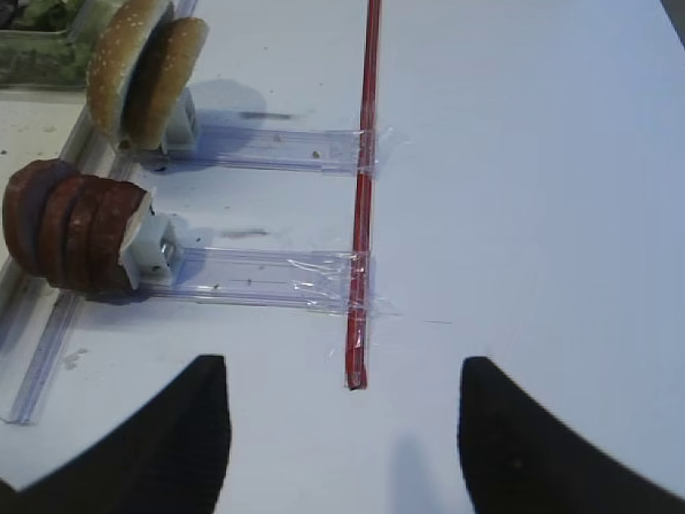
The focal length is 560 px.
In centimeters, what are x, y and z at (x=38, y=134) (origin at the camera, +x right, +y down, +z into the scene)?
(-21.7, -8.8, 40.3)

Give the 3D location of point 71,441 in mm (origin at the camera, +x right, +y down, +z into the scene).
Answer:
(-135, 92, 285)

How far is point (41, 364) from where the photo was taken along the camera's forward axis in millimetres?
308

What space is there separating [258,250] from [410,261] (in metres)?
0.095

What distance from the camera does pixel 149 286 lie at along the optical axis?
13.00 inches

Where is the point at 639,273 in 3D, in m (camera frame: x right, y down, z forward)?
(0.183, 0.010, 0.346)

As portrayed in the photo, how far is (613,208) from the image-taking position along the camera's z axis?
0.376 meters

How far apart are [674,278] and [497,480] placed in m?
0.327

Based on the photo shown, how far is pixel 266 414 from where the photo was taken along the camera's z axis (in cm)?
10.6

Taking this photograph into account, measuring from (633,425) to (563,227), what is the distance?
12.9 centimetres

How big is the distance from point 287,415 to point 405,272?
0.112 m

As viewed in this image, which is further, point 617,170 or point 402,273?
point 617,170

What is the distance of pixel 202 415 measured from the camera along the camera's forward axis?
92mm

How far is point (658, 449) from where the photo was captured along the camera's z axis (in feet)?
0.939

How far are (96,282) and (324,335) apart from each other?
126 mm

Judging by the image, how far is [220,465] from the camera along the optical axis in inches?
3.06

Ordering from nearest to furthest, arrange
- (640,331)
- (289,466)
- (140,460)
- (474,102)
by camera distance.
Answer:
1. (140,460)
2. (289,466)
3. (640,331)
4. (474,102)

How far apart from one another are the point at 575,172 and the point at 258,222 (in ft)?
0.733

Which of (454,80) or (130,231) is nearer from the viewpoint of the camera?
(130,231)

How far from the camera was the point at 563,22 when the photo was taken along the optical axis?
498 millimetres

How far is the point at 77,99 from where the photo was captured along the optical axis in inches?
16.71

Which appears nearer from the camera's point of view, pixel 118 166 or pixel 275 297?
pixel 275 297

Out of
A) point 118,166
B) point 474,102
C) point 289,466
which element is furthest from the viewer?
point 474,102
